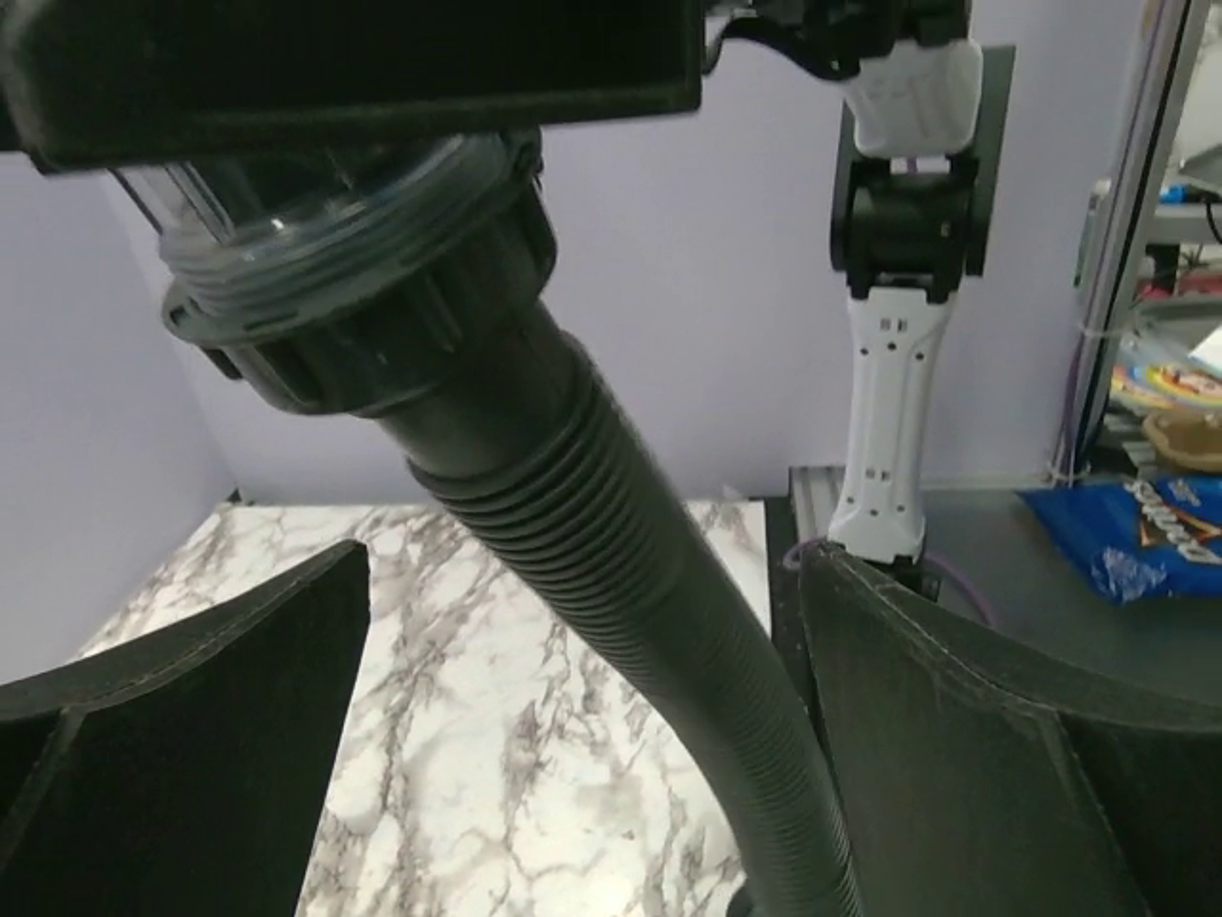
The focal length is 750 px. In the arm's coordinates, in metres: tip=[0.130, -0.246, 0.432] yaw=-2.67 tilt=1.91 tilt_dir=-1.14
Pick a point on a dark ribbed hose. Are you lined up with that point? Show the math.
Dark ribbed hose: at (583, 516)
Where the gripper would land if it went straight down: (584, 561)
Offset right in the picture ≈ 0.001 m
Offset up in the picture ≈ 0.004 m
Picture right, in the arm's axes = (cos(yaw), sin(yaw)) = (cos(-2.67), sin(-2.67)) = (-0.891, -0.454)
Picture up, in the arm's axes = (-sin(yaw), cos(yaw)) = (0.454, -0.891)
Move = offset right × picture right + offset up × picture up = 0.001 × (-0.891, -0.454) + 0.004 × (0.454, -0.891) = (0.001, -0.004) m
Goal = tip + move = (0.130, -0.246) + (0.001, -0.004) = (0.131, -0.250) m
Distance to move = √(0.001² + (-0.004)²) = 0.004 m
Lined up (within 0.02 m)? 0.004 < 0.02, so yes
